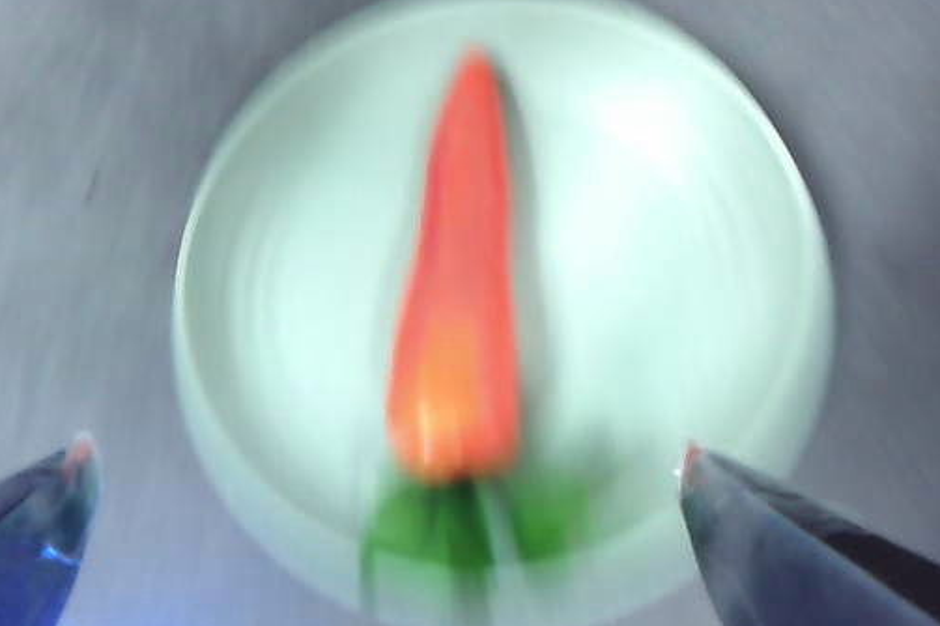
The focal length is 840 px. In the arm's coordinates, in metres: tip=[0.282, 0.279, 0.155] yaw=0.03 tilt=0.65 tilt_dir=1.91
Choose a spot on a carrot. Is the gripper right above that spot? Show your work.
Carrot: at (456, 384)
Where the gripper would land: (477, 486)
Offset right in the image ≈ -0.004 m
Offset up in the image ≈ 0.028 m
Image right, in the arm's axes = (cos(yaw), sin(yaw)) = (cos(0.03), sin(0.03)) = (1.000, 0.030)
Image up, in the arm's axes = (-sin(yaw), cos(yaw)) = (-0.030, 1.000)
Move = offset right × image right + offset up × image up = -0.004 × (1.000, 0.030) + 0.028 × (-0.030, 1.000) = (-0.005, 0.028) m
Target = tip + move = (0.282, 0.279) + (-0.005, 0.028) = (0.277, 0.307) m
Distance to move = √((-0.005)² + 0.028²) = 0.028 m
Lined up (within 0.02 m)? 0.028 ≥ 0.02, so no
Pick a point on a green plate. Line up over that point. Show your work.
Green plate: at (675, 281)
Where the gripper would land: (477, 486)
Offset right in the image ≈ 0.061 m
Offset up in the image ≈ 0.064 m
Image right, in the arm's axes = (cos(yaw), sin(yaw)) = (cos(0.03), sin(0.03)) = (1.000, 0.030)
Image up, in the arm's axes = (-sin(yaw), cos(yaw)) = (-0.030, 1.000)
Move = offset right × image right + offset up × image up = 0.061 × (1.000, 0.030) + 0.064 × (-0.030, 1.000) = (0.059, 0.066) m
Target = tip + move = (0.282, 0.279) + (0.059, 0.066) = (0.341, 0.345) m
Distance to move = √(0.059² + 0.066²) = 0.089 m
Lined up before moving (within 0.02 m)? 0.089 ≥ 0.02, so no
